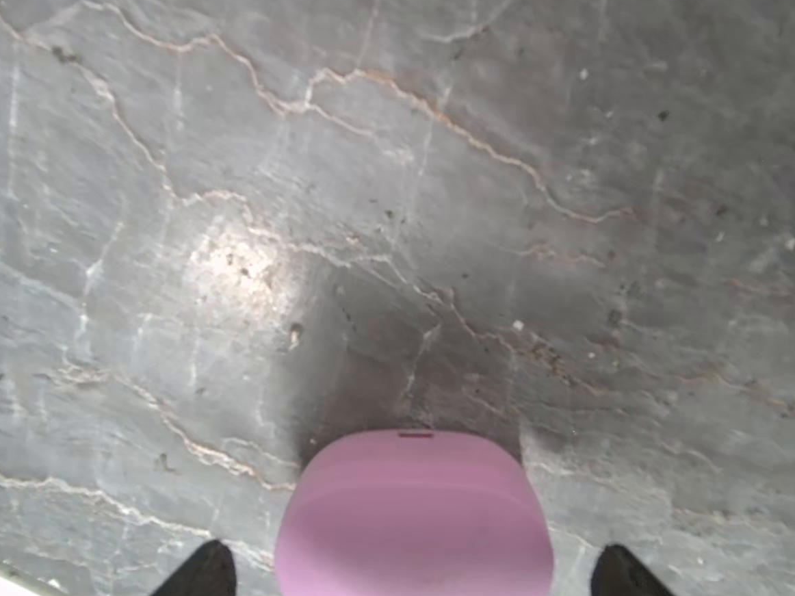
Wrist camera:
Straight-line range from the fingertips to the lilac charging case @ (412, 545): 0.9 centimetres.
